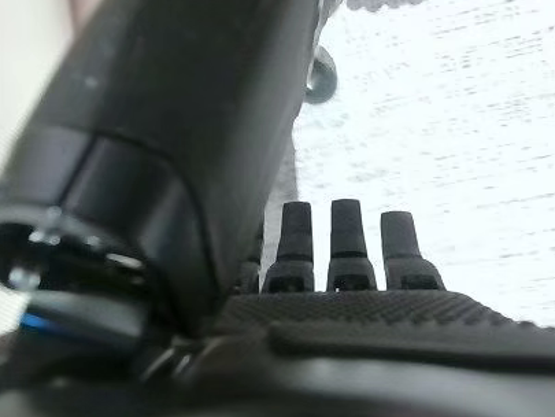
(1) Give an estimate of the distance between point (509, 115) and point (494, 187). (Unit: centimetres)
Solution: 9.7
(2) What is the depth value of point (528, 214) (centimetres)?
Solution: 56.0
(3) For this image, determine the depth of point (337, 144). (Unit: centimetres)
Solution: 57.6
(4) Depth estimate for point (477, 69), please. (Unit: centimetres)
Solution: 53.7
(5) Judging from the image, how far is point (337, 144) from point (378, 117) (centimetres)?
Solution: 6.7
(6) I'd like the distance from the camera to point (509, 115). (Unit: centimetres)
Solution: 54.2
